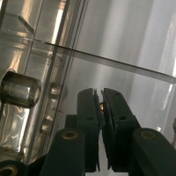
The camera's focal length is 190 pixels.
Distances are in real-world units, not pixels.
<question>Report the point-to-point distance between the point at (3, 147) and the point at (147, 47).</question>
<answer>Approximately 12.5 cm</answer>
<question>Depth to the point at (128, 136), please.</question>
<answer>Approximately 7.7 cm</answer>
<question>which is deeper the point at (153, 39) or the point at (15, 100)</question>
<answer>The point at (153, 39)</answer>
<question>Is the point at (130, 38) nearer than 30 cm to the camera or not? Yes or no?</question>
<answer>Yes</answer>
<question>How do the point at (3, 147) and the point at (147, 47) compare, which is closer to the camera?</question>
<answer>The point at (3, 147)</answer>
